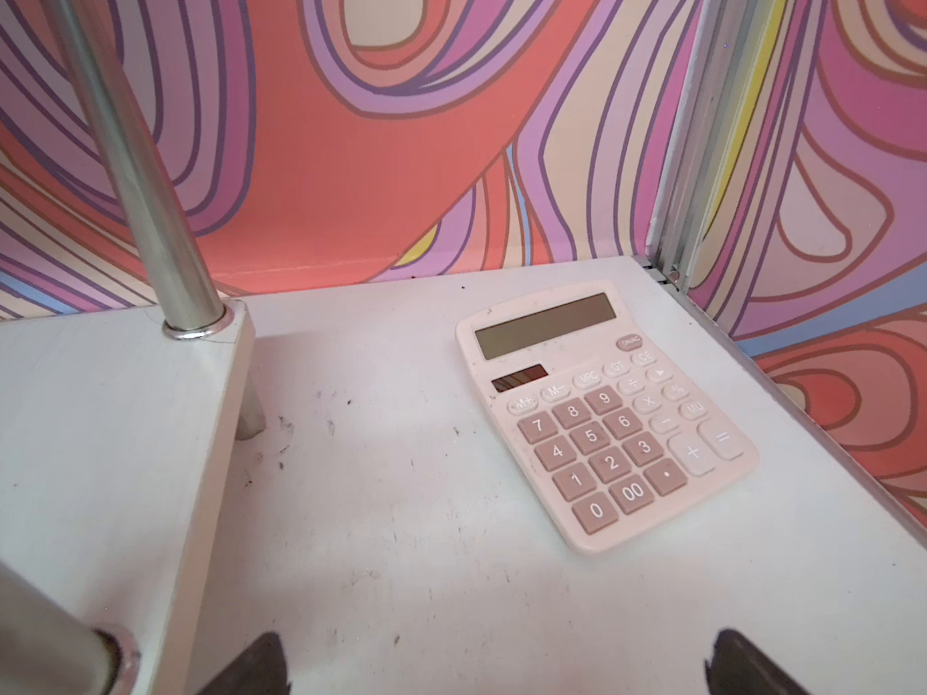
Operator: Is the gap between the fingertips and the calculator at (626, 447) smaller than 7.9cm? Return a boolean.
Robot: False
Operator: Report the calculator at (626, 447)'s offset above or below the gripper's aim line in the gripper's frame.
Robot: 4.0cm down
